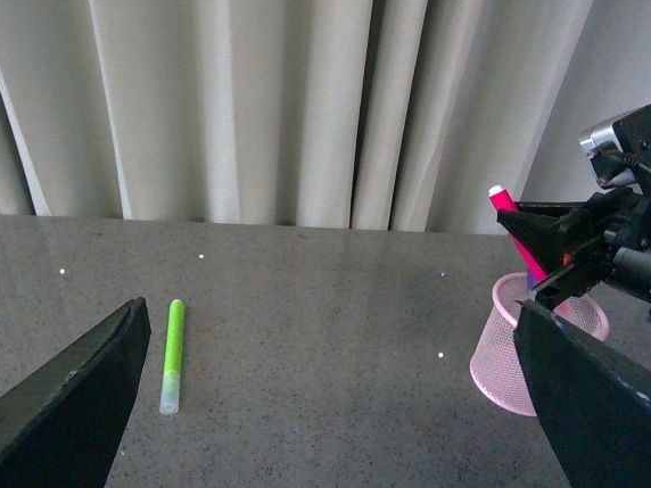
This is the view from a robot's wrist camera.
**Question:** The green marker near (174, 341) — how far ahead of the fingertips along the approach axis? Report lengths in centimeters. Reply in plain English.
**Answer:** To be level with the green marker near (174, 341), the gripper must still advance 25.3 cm.

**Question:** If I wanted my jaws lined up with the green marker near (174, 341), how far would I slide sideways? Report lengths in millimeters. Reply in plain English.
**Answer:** To line the gripper up with the green marker near (174, 341), it needs to move 119 mm to the left.

